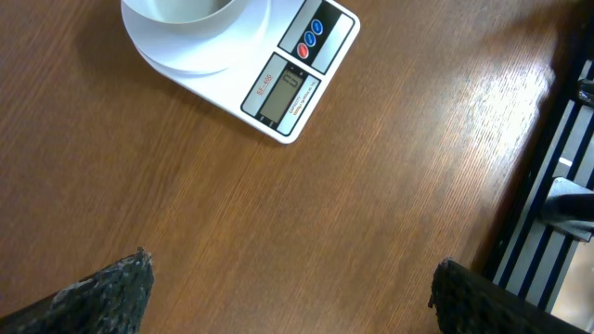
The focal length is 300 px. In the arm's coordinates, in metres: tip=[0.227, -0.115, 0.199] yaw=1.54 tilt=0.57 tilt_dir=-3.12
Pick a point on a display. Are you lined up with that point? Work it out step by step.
Display: at (290, 83)
Going straight down, the gripper lands at: (303, 224)
Gap right in the picture ≈ -0.013 m
Gap up in the picture ≈ 0.140 m
Picture right, in the arm's axes = (cos(yaw), sin(yaw)) = (cos(1.54), sin(1.54)) = (0.031, 1.000)
Picture up, in the arm's axes = (-sin(yaw), cos(yaw)) = (-1.000, 0.031)
Move = gap right × picture right + gap up × picture up = -0.013 × (0.031, 1.000) + 0.140 × (-1.000, 0.031) = (-0.140, -0.009) m
Target = tip + move = (0.227, -0.115) + (-0.140, -0.009) = (0.087, -0.124) m
Length of the move = √((-0.140)² + (-0.009)²) = 0.140 m
Lined up (within 0.02 m)? 0.140 ≥ 0.02, so no
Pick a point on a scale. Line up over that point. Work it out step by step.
Scale: at (258, 69)
Going straight down, the gripper lands at: (303, 224)
Gap right in the picture ≈ -0.044 m
Gap up in the picture ≈ 0.152 m
Picture right, in the arm's axes = (cos(yaw), sin(yaw)) = (cos(1.54), sin(1.54)) = (0.031, 1.000)
Picture up, in the arm's axes = (-sin(yaw), cos(yaw)) = (-1.000, 0.031)
Move = gap right × picture right + gap up × picture up = -0.044 × (0.031, 1.000) + 0.152 × (-1.000, 0.031) = (-0.153, -0.039) m
Target = tip + move = (0.227, -0.115) + (-0.153, -0.039) = (0.074, -0.154) m
Length of the move = √((-0.153)² + (-0.039)²) = 0.158 m
Lined up already (within 0.02 m)? 0.158 ≥ 0.02, so no
